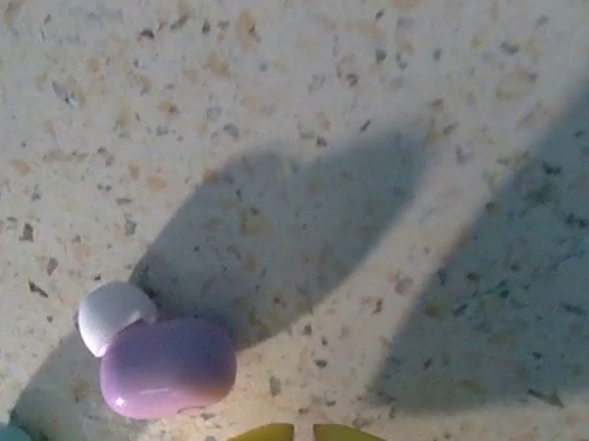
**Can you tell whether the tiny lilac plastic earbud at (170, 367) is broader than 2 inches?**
Nope

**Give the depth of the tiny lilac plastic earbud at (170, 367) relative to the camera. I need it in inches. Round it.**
4

